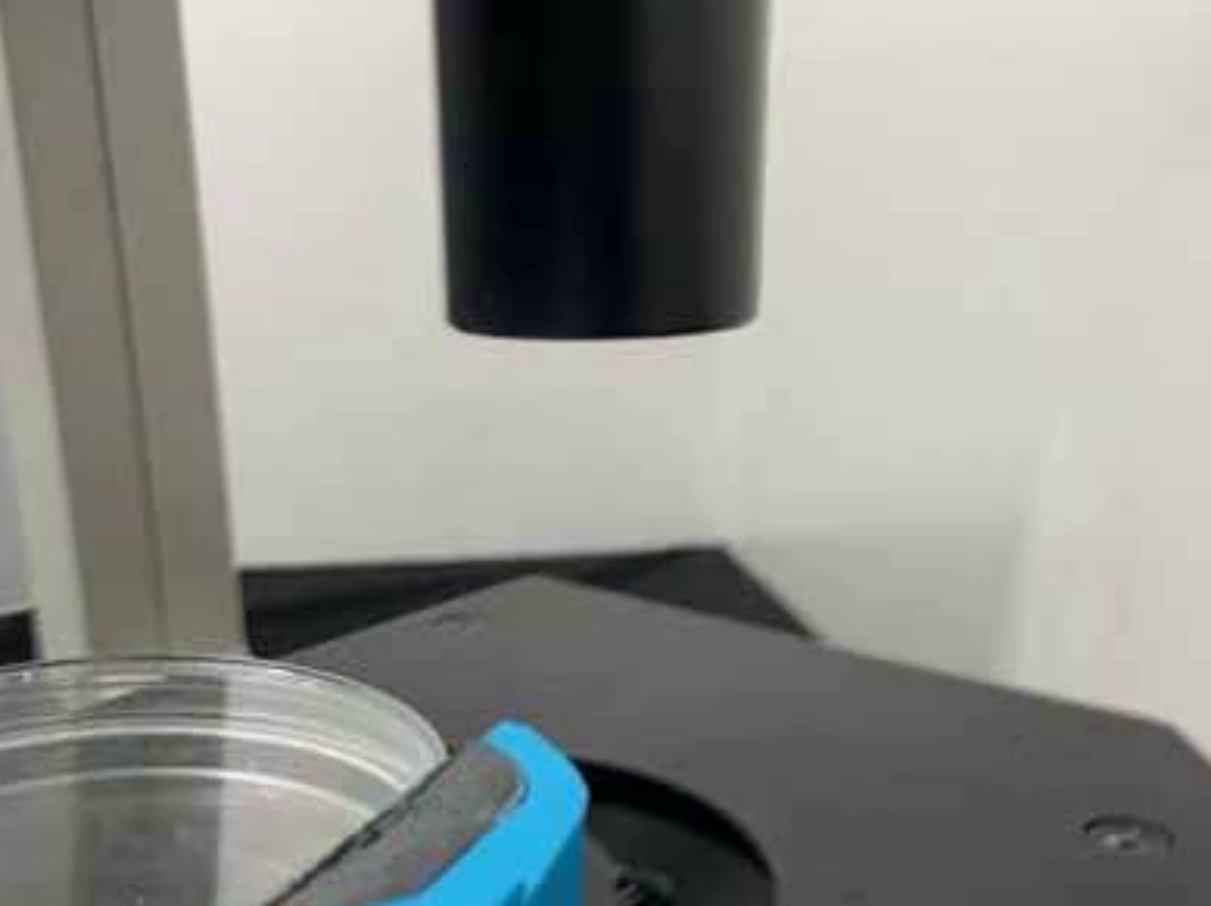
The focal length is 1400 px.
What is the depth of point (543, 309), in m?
0.194
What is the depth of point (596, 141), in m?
0.185
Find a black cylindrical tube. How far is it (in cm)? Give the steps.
Pixel: (599, 10)
Edges: (443, 113), (761, 113)
Size in pixels = 761 - 443 = 318 px
Real size: about 4.4 cm
Depth = focal length * real size / size in pixels = 1400 * 4.4 / 318 = 19.4 cm
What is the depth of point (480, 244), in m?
0.196
